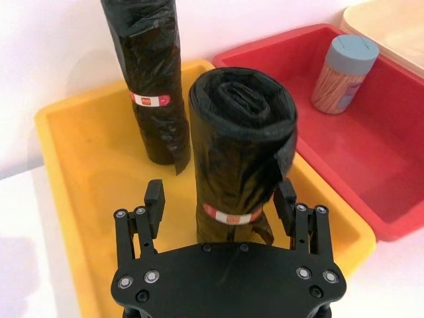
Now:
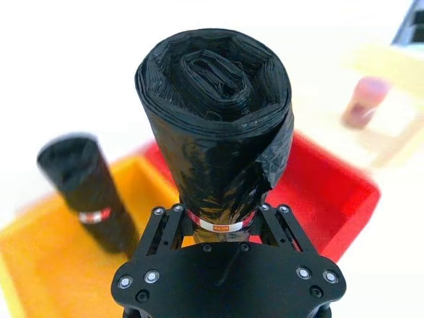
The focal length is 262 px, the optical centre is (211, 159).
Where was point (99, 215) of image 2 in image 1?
[157, 101]
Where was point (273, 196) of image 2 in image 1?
[351, 138]
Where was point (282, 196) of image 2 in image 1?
[362, 140]
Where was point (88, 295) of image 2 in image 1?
[130, 197]
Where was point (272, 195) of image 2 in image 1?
[350, 137]
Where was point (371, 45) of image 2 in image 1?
out of view
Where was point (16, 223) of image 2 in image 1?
[67, 100]
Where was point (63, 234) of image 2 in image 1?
[112, 130]
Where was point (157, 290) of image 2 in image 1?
on the gripper
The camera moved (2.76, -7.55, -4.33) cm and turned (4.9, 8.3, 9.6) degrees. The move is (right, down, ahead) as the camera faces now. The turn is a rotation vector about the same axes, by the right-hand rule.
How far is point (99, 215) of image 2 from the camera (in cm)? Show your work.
Match in image 1: (157, 101)
Lens distortion: small
Corrected for the turn = (157, 101) rotated by (-4.9, -8.3, -9.6) degrees = (110, 135)
Parallax in y = 135 - 215 = -80 px
Pixels from centre = 135 - 159 = -24 px
Depth = (focal length * move down - pixels from centre * move ahead) / parallax = (262 * (-7.55) - (-24) * (-4.33)) / (-80) = (-1978.1 - 103.92) / (-80) = -2082.02 / (-80) = 26.0 cm
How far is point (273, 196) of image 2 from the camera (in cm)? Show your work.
Match in image 1: (351, 138)
Lens distortion: small
Corrected for the turn = (351, 138) rotated by (-4.9, -8.3, -9.6) degrees = (302, 143)
Parallax in y = 143 - 196 = -53 px
Pixels from centre = 143 - 159 = -16 px
Depth = (focal length * move down - pixels from centre * move ahead) / parallax = (262 * (-7.55) - (-16) * (-4.33)) / (-53) = (-1978.1 - 69.28) / (-53) = -2047.38 / (-53) = 38.6 cm
